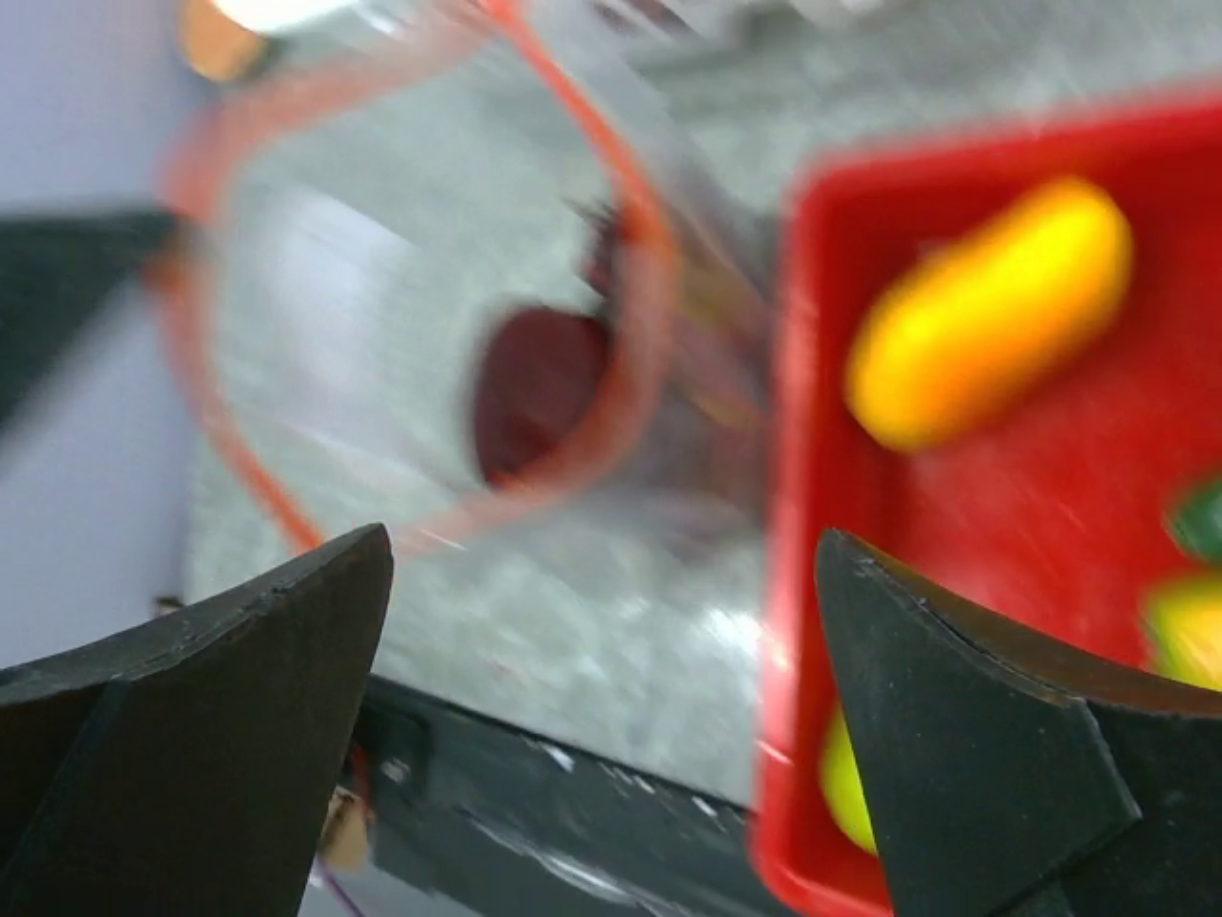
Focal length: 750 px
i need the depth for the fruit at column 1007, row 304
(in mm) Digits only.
268

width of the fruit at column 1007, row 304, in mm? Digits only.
60

